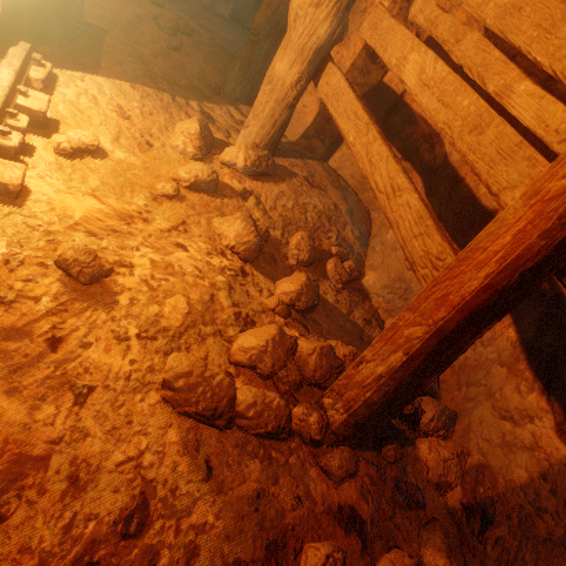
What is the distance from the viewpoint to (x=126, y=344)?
1.97 metres

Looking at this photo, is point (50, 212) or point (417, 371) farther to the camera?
point (50, 212)

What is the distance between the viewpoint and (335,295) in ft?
10.4

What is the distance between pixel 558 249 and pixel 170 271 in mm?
1812

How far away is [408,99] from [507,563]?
10.1 feet

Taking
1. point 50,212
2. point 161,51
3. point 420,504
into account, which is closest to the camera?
point 420,504

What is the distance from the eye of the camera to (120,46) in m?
3.90

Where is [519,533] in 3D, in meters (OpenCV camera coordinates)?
(1.05, 1.10, 1.94)

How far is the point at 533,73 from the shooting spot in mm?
2215

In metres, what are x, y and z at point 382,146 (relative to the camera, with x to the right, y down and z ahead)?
(0.60, -0.82, 2.53)

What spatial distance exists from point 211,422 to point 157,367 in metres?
0.32

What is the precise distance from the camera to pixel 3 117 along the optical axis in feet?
8.36

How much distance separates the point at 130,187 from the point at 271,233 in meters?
1.01

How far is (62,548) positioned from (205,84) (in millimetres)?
4223

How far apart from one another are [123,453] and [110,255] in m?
1.03

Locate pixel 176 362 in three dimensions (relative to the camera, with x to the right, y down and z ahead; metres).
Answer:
(-0.42, 0.31, 1.85)

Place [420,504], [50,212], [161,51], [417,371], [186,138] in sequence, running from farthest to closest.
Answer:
[161,51] → [186,138] → [50,212] → [420,504] → [417,371]

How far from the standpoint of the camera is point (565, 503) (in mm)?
1819

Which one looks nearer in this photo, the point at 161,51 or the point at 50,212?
the point at 50,212

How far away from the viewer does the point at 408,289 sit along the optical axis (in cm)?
312

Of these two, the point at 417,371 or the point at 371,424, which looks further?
the point at 371,424

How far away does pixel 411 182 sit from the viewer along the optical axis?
7.56 ft

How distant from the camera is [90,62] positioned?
11.5ft
